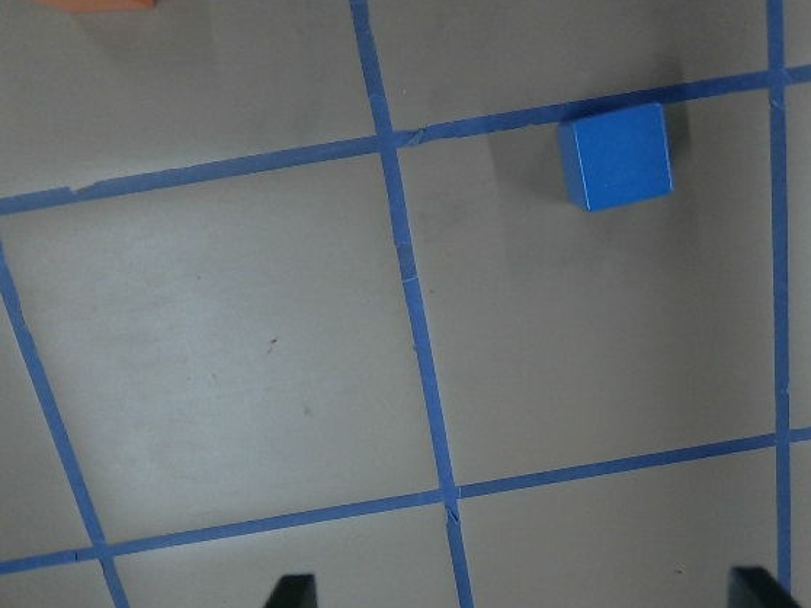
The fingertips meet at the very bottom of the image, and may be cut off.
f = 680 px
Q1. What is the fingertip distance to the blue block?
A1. approximately 10.6 in

